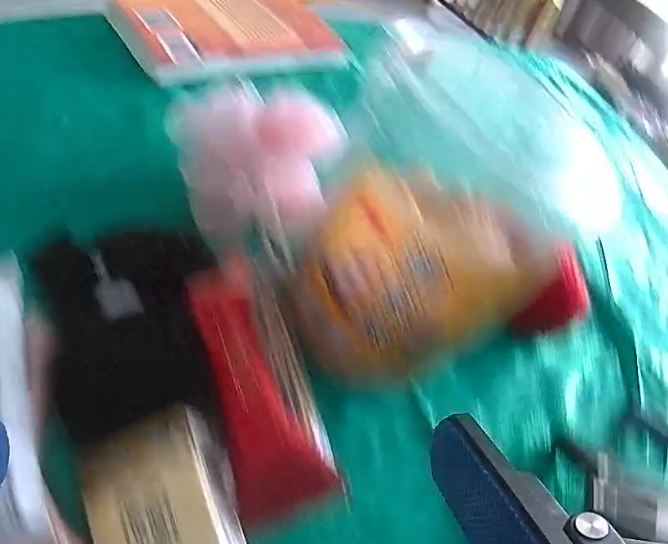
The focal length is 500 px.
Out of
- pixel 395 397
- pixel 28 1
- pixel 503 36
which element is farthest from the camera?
pixel 503 36

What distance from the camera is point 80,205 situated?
0.290 metres

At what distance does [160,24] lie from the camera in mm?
409

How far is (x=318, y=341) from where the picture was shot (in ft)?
0.828

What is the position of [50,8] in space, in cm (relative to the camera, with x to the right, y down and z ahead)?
(-97.0, -97.5, 143.4)

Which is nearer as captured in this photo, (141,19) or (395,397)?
(395,397)

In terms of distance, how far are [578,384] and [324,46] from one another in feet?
1.289

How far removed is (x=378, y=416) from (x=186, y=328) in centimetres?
12.0

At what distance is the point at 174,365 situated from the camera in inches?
8.04

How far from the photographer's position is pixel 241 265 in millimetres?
251

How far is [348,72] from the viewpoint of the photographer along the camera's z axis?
505 mm

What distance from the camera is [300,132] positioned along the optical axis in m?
0.270

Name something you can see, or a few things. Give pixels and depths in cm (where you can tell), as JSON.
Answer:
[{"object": "orange book", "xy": [226, 27], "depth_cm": 44.5}, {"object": "red packet", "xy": [259, 390], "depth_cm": 20.4}, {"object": "pink mesh pouch", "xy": [259, 150]}, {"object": "tan tissue pack", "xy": [165, 519], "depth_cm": 16.4}]

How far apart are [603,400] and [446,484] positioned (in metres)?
0.299

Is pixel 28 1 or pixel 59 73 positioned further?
pixel 28 1

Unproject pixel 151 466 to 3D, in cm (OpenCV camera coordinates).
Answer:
(-6.8, 7.7, 17.7)

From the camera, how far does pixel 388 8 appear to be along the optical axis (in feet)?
7.041

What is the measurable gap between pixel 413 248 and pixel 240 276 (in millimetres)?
88
